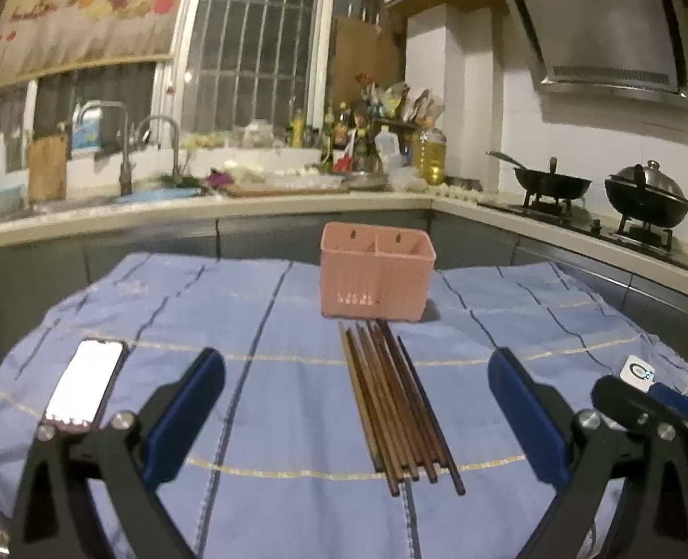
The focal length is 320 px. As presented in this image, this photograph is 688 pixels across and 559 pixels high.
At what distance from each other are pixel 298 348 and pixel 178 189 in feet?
2.920

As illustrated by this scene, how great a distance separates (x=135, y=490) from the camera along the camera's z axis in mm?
45

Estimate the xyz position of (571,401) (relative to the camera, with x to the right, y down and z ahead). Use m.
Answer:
(0.273, 0.151, 0.298)

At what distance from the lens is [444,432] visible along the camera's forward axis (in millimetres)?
282

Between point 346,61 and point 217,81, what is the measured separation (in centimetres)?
65.9

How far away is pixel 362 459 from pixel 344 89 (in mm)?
1608

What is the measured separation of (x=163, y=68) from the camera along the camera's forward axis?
987mm

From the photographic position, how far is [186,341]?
374 mm

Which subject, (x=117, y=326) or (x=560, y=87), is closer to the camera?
(x=117, y=326)

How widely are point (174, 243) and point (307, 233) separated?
376 millimetres

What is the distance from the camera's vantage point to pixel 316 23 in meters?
1.235

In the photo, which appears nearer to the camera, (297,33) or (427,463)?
(427,463)

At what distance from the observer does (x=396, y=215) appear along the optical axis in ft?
3.502

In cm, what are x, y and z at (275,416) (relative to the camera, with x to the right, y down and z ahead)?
(-6.7, 13.3, 28.7)

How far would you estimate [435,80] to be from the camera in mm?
1305

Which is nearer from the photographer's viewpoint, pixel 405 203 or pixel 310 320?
pixel 310 320

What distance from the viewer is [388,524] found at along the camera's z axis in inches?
7.69
